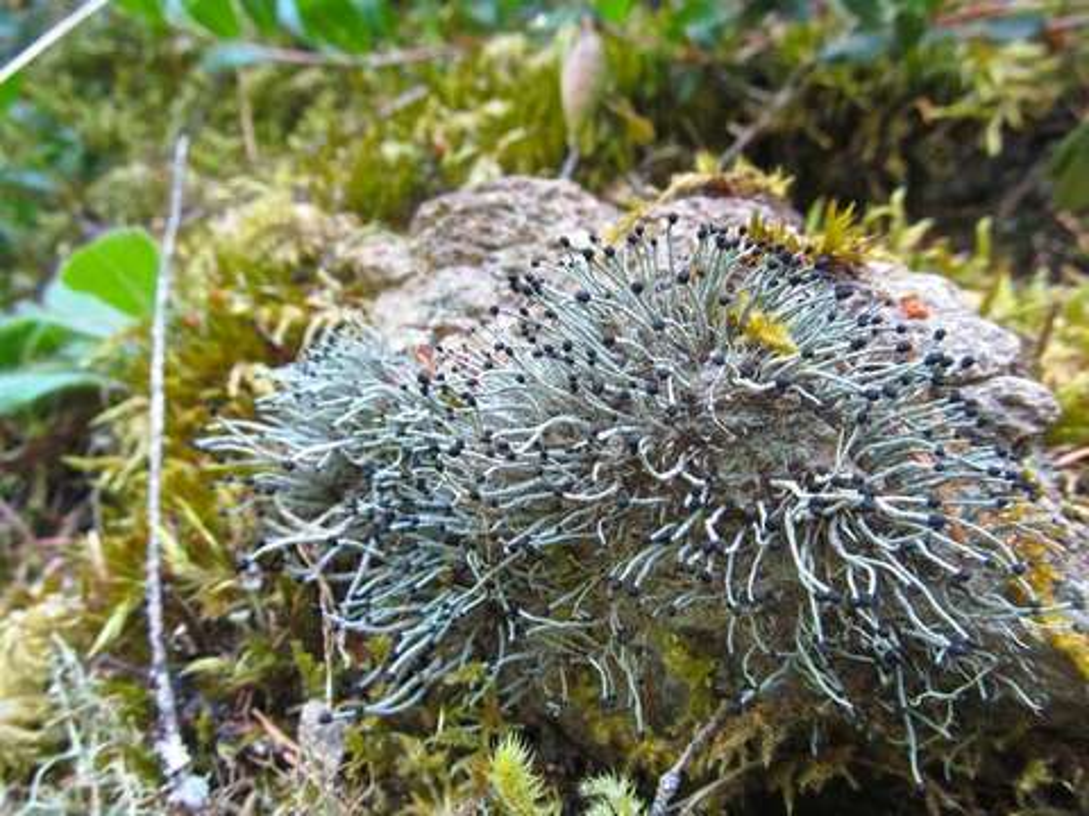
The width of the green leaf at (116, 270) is 1 cm.
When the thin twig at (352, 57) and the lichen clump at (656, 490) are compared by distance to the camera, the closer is the lichen clump.
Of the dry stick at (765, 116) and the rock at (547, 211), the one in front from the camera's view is the rock.
